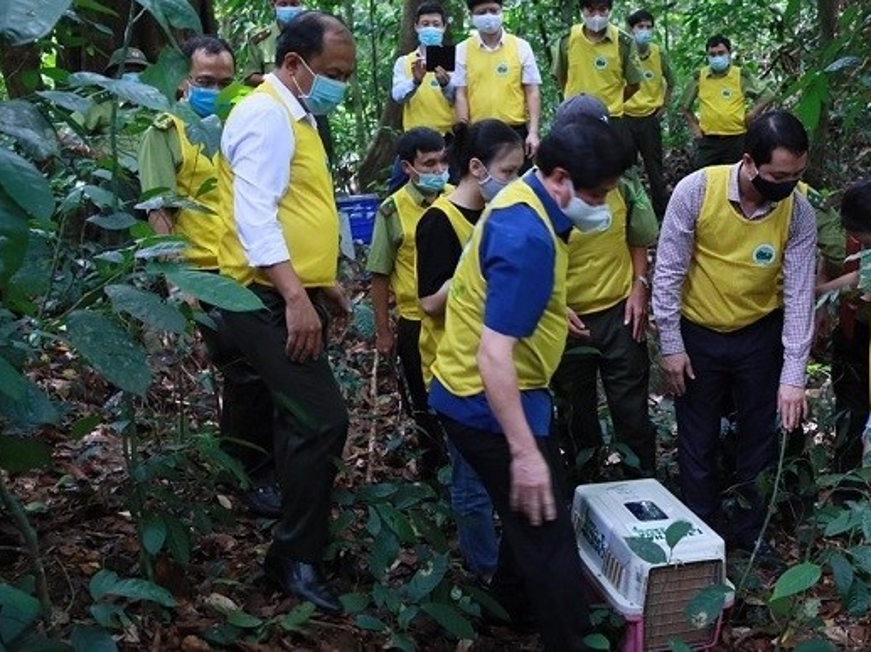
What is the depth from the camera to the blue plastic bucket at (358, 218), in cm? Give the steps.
Edge pixels: (361, 194), (361, 245)
Real size across the view ≈ 29.3 cm
Apparent size = 245 - 194 = 51 px
Focal length ≈ 1120 px
Depth = focal length · real size / apparent size = 1120 · 29.3 / 51 = 643.5 cm
